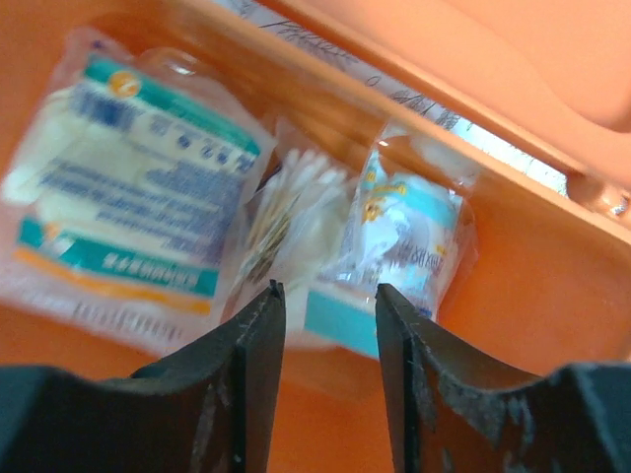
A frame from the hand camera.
Prompt: Would the left-right distance between the small bandage packet at pixel (408,241) and the swab packet at pixel (295,212) start shrinking if the small bandage packet at pixel (408,241) rolled toward the right of the picture?
Response: no

Prompt: Looking at the front of a transparency of this image, is the small bandage packet at pixel (408,241) on the right or left of the swab packet at pixel (295,212)?
Response: right

